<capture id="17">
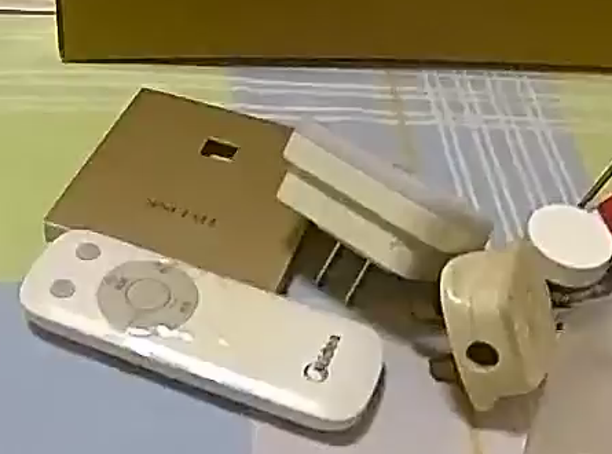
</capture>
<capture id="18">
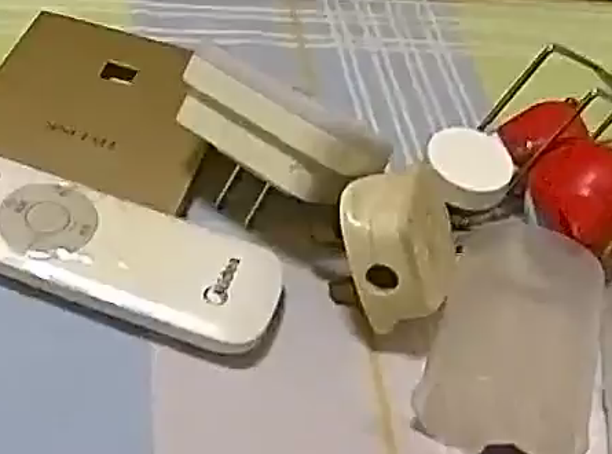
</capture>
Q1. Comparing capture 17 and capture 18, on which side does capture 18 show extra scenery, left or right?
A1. right

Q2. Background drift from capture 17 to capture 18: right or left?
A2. left

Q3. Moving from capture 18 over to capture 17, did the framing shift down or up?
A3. up

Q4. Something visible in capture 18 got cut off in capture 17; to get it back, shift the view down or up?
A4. down

